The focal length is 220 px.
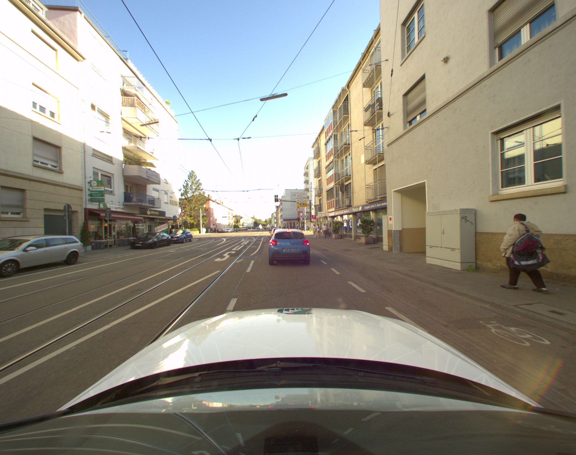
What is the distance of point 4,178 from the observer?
37.4 feet

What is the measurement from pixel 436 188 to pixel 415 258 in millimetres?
2820

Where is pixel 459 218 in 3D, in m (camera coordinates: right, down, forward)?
(5.02, -0.24, 6.45)

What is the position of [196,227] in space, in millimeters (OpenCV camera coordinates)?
(-34482, 304, 77902)

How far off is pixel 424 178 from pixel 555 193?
4071mm

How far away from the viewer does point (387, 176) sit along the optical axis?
11192mm

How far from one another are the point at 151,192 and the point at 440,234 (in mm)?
29007

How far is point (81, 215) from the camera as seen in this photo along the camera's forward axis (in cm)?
1607

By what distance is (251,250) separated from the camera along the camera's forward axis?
14.4m

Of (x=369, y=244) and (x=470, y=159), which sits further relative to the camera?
(x=369, y=244)

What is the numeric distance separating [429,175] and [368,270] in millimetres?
4443

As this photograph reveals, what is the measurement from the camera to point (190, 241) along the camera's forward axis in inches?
1080

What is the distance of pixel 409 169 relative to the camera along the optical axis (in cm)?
946

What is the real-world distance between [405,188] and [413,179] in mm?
1082

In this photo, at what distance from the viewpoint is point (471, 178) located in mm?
6579

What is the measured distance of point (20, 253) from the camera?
8.76m

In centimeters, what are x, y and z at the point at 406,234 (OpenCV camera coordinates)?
(579, 39, 1089)

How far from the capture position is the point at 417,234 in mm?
10925

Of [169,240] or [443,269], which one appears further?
[169,240]

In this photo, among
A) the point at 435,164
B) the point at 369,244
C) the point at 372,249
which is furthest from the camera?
the point at 369,244

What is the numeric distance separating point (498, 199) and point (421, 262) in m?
3.04

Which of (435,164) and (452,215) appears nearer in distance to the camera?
(452,215)

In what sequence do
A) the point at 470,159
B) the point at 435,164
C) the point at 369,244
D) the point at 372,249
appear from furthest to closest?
the point at 369,244 > the point at 372,249 > the point at 435,164 > the point at 470,159
